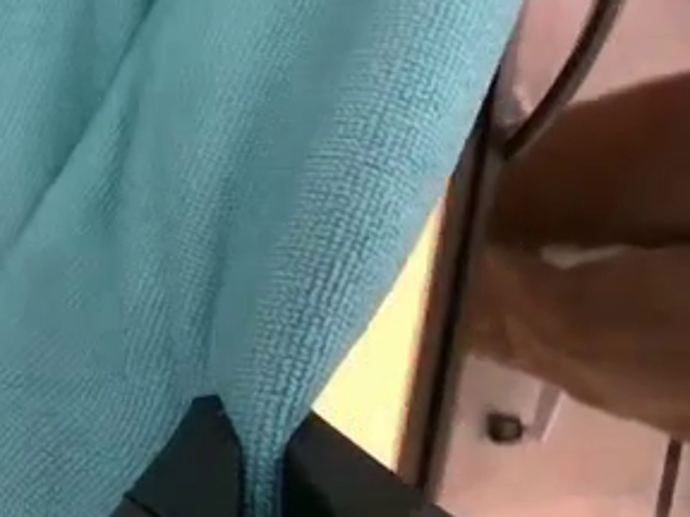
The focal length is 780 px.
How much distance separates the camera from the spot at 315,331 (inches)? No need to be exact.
Depth: 4 inches.

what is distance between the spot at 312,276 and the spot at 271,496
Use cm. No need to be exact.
Around 3 centimeters, point to point.

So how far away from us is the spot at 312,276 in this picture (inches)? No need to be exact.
Around 4 inches.

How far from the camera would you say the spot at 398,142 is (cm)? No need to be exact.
The spot at 398,142 sits about 11 centimeters away.

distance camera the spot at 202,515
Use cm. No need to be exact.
I'd estimate 7 centimeters.

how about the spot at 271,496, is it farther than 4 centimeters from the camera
Yep

